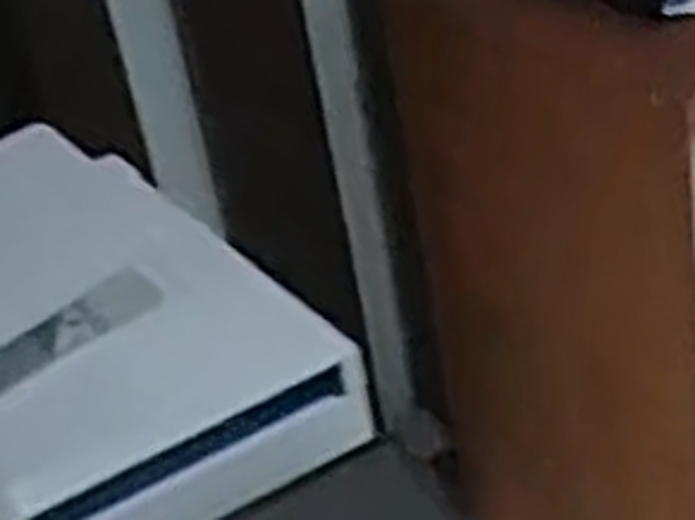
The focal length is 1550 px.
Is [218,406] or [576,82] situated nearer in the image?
[218,406]

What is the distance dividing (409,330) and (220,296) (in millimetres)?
896

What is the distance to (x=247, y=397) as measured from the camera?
116.8cm

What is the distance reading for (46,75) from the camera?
65.32 inches

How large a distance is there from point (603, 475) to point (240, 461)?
80.5cm

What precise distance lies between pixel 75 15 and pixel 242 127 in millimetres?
333

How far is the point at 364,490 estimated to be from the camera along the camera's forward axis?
1118 mm

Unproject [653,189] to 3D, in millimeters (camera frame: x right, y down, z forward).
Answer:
(322, -74, 1618)

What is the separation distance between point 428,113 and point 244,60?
0.232m

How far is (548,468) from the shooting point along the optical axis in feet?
6.476

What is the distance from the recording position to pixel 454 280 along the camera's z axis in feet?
6.559

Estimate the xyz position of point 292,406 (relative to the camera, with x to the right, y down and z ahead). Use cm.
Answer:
(-4.2, 11.3, 119.3)

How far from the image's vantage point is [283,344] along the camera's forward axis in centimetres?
119.6

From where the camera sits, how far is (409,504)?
1.131 metres

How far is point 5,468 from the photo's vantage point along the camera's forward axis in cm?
108.7

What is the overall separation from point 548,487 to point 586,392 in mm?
195

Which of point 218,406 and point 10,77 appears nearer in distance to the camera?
point 218,406

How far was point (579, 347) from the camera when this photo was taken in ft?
5.981

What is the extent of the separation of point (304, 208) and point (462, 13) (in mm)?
330

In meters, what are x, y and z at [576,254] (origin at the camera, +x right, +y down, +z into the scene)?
(0.264, -0.007, 1.773)
